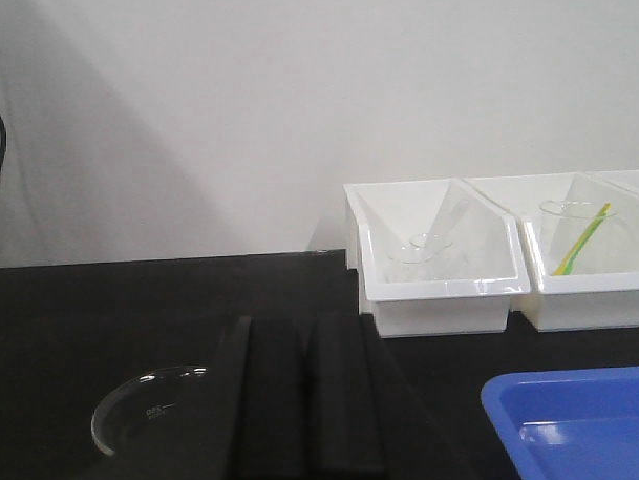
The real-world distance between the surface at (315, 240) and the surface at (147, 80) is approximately 326 mm.
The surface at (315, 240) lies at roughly 780 mm from the camera.
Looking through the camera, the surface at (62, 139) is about 715 mm away.
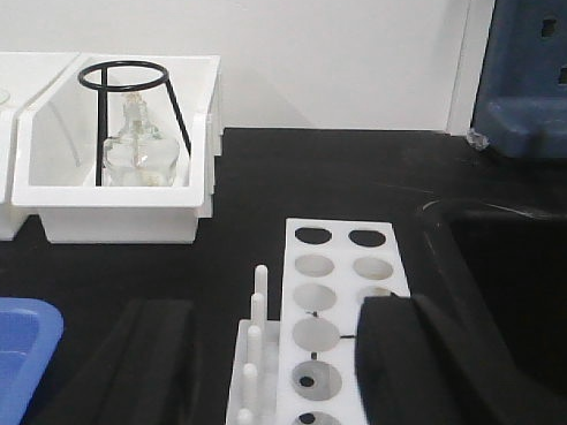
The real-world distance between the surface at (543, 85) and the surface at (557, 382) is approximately 348 mm.
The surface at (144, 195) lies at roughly 464 mm from the camera.
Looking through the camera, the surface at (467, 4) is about 669 mm away.
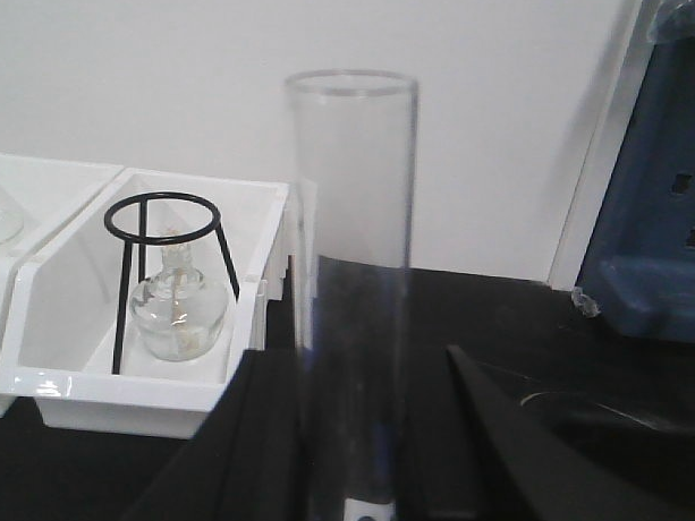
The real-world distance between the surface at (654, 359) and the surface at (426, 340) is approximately 212 mm.
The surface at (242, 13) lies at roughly 515 mm from the camera.
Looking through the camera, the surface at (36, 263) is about 376 mm away.
